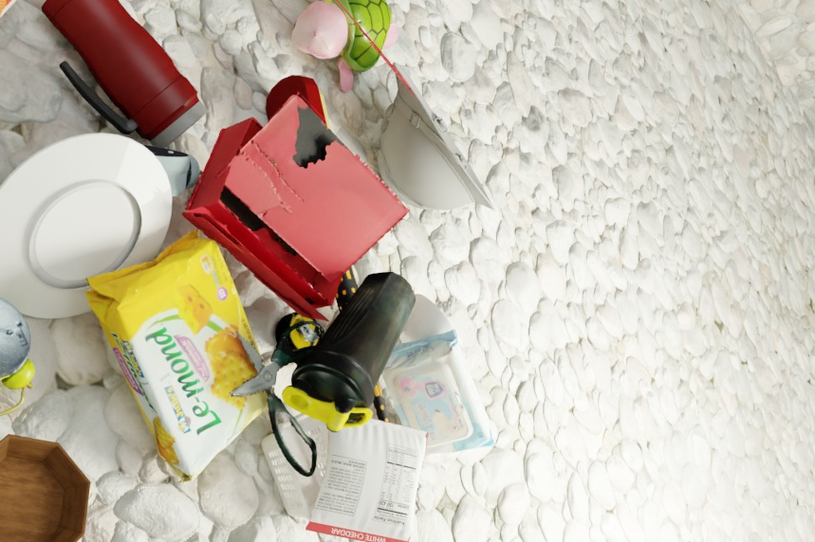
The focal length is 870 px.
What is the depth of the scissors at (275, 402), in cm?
100.6
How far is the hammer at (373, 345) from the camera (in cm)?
113.4
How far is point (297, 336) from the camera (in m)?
1.09
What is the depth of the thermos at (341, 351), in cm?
102.5
